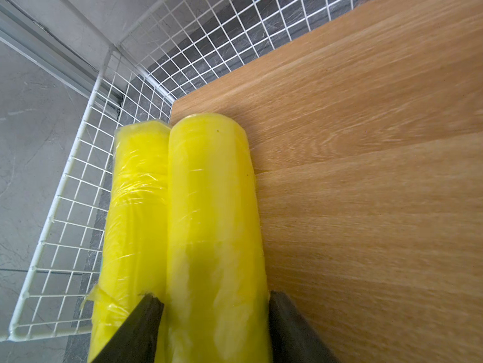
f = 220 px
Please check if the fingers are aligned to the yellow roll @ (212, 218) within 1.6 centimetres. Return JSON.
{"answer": false}
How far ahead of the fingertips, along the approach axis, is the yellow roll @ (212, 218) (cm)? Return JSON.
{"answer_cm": 1.6}
